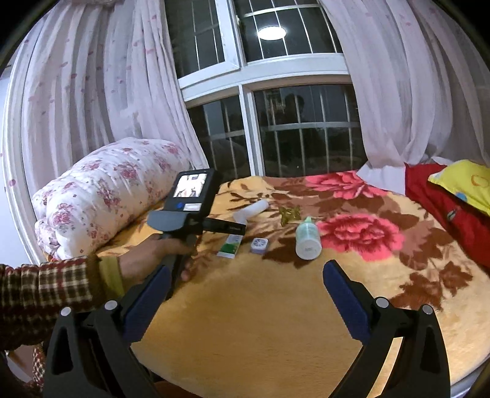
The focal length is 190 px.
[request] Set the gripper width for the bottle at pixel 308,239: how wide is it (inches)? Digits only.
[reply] 1.7
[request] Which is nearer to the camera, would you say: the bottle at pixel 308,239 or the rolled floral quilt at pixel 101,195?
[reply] bottle
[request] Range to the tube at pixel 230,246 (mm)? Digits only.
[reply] 375
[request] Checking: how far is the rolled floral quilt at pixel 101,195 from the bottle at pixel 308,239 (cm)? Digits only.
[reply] 52.0
